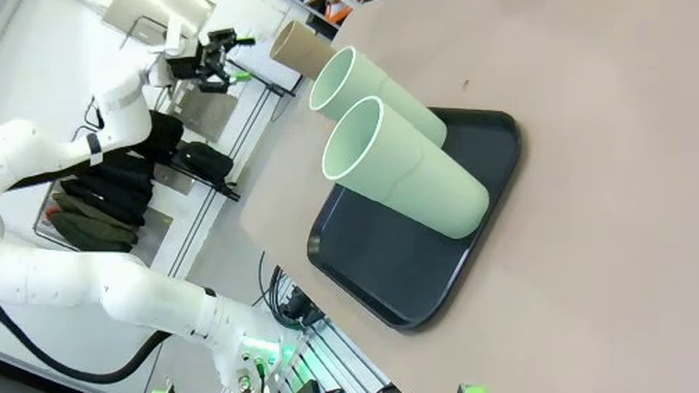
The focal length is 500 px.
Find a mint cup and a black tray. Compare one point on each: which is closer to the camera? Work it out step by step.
Mint cup: pixel (375, 156), depth ~ 41.8 cm
Black tray: pixel (396, 264), depth ~ 58.7 cm
Compare the depths: 41.8 < 58.7
Answer: mint cup
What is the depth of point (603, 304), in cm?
34.3
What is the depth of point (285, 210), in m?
0.940
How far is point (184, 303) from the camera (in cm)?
93.6
